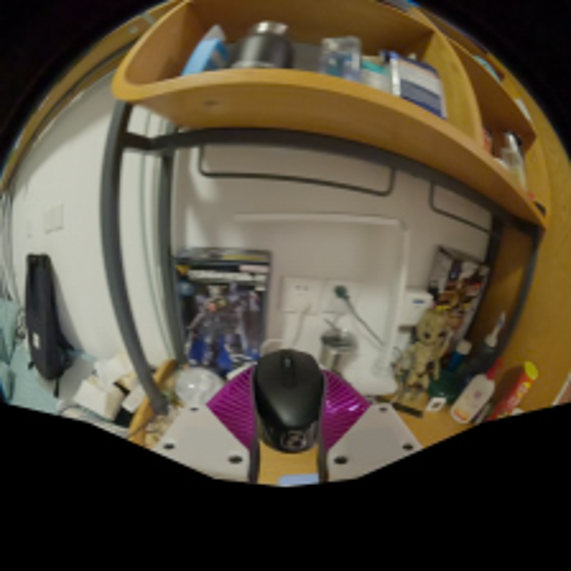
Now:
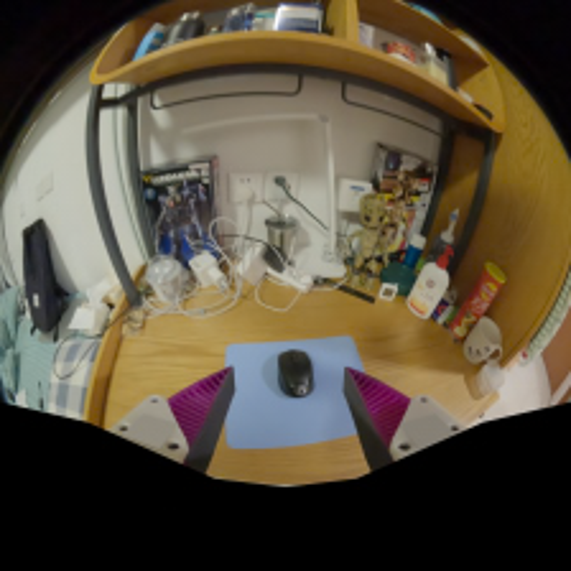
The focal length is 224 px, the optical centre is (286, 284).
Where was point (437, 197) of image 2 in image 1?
[483, 298]
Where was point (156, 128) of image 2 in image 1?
[197, 199]
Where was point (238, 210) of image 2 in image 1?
[287, 320]
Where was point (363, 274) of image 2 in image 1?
[413, 389]
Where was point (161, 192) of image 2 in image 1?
[201, 291]
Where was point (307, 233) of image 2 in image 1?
[357, 344]
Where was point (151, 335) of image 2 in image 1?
hidden
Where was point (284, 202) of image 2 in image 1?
[340, 315]
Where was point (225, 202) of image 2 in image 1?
[274, 309]
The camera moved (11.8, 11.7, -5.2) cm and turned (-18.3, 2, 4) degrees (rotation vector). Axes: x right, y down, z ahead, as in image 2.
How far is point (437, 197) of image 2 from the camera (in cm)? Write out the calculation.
In image 1: (483, 298)
Lens distortion: too large to triangulate
Depth by eye ~ 54.0 cm
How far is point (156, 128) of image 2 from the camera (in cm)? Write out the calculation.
In image 1: (197, 199)
Lens distortion: too large to triangulate
Depth by eye ~ 39.0 cm
